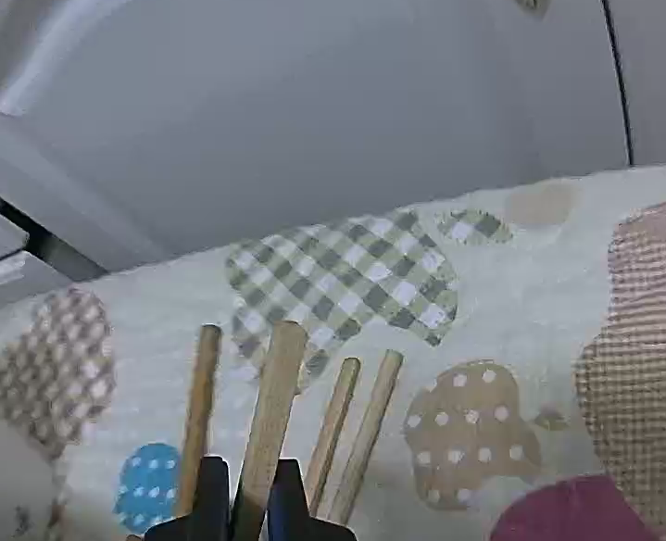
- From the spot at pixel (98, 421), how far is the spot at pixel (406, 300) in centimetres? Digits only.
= 16.5
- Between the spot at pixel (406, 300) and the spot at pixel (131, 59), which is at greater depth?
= spot at pixel (131, 59)
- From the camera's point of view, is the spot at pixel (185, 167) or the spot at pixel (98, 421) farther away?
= spot at pixel (185, 167)
